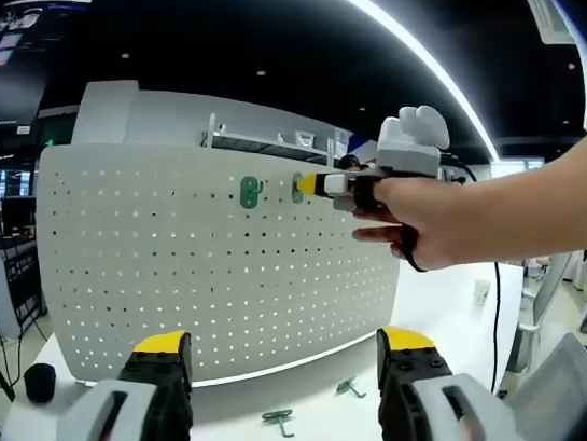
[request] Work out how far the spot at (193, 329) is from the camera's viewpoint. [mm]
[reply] approximately 279 millimetres
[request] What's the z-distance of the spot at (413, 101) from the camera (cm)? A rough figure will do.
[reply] approximately 271 centimetres
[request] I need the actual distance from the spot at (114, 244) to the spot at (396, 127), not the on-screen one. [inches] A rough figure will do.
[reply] approximately 14 inches
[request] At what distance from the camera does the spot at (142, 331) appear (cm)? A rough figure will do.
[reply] approximately 24 centimetres
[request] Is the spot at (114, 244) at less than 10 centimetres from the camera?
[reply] no
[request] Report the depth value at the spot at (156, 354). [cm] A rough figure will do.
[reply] approximately 7 centimetres
